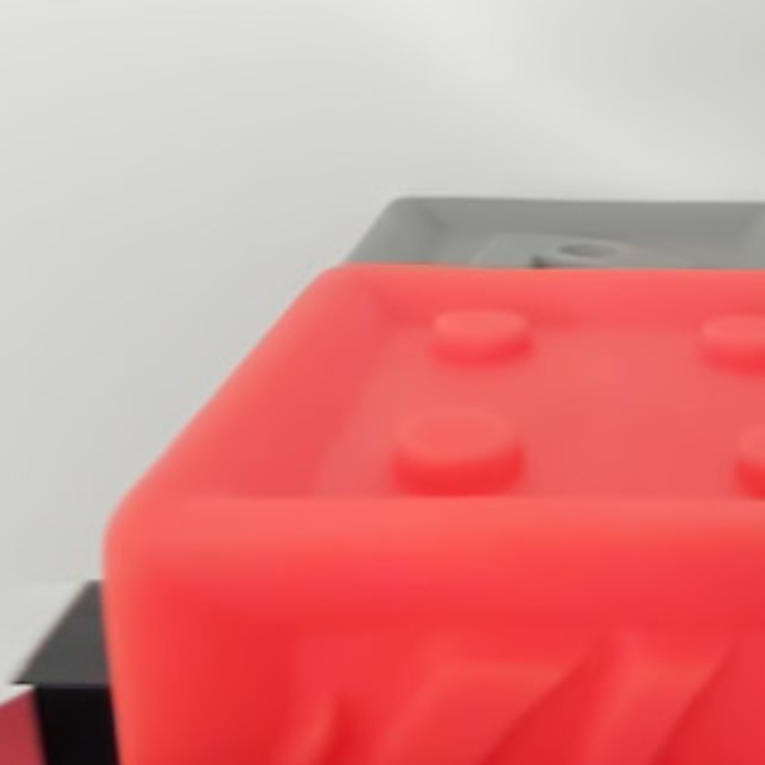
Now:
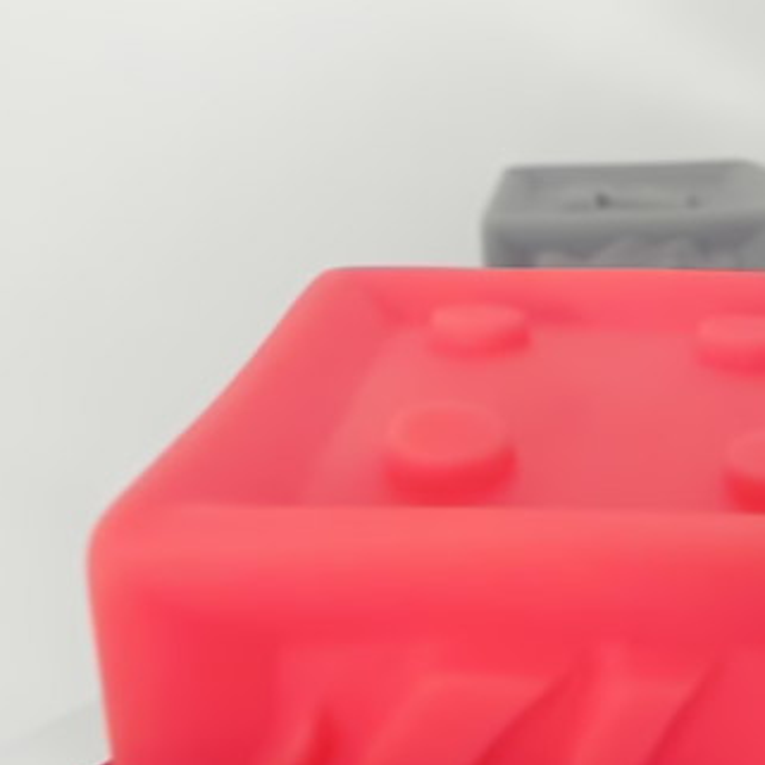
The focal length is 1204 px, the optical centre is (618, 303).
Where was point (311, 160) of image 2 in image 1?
[74, 175]
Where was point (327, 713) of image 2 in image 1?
moved
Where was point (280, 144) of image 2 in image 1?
[22, 146]
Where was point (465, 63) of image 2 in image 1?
[329, 26]
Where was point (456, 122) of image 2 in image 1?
[313, 123]
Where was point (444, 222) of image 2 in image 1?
[292, 282]
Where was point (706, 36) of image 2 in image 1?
[726, 0]
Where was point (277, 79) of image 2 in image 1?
[16, 40]
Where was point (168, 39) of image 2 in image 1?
out of view
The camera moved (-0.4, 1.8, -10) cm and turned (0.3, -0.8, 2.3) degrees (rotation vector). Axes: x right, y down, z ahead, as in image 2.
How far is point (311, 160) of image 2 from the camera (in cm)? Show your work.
Match in image 1: (74, 175)
Lens distortion: small
With the camera's turn undone = (74, 175) rotated by (-0.3, 0.8, -2.3) degrees = (90, 204)
Shift in x = 90 - 311 = -221 px
Pixels from centre = 90 - 618 = -528 px
Depth = (focal length · move right - pixels from centre · move ahead) / shift = (1204 · (-0.4) - (-528) · (-10)) / (-221) = (-481.6 - 5280) / (-221) = -5761.6 / (-221) = 26.1 cm
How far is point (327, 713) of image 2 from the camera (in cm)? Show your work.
Match in image 1: it moved, so can't triangulate
Estimated depth ≈ 6.9 cm
